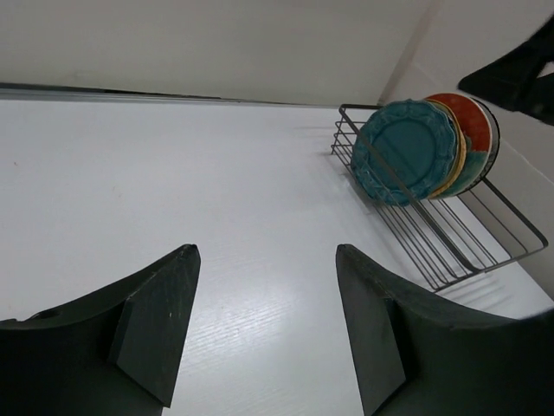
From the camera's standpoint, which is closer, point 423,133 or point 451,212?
point 423,133

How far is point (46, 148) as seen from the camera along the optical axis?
1.656ft

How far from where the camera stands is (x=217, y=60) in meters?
0.700

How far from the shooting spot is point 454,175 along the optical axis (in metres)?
0.615

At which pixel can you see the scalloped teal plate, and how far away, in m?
(407, 152), 0.637 m

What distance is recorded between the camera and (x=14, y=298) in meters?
0.362

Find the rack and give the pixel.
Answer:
(467, 251)

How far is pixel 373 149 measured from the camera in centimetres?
64.6

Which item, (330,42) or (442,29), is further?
(442,29)

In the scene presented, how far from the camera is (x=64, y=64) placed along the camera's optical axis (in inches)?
22.94

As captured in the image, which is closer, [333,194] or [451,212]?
[333,194]

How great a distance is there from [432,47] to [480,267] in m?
0.579

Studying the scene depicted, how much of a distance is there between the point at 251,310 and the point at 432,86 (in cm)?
79.4

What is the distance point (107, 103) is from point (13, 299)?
1.285 ft

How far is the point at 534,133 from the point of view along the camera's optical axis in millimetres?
726

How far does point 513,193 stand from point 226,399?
0.763 metres

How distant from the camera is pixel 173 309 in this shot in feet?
0.375

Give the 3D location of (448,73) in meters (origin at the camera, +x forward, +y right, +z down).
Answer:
(0.858, 0.433, -0.357)

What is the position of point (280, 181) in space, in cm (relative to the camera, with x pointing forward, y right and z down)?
(63.7, 0.1, -5.9)
